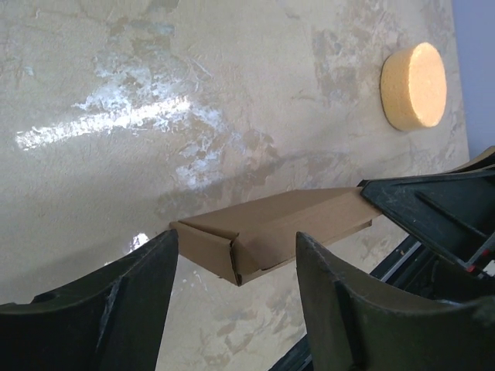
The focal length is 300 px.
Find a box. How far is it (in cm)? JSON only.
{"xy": [243, 241], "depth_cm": 15.8}
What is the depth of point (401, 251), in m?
0.43
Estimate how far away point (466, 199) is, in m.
0.20
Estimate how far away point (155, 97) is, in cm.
21.7
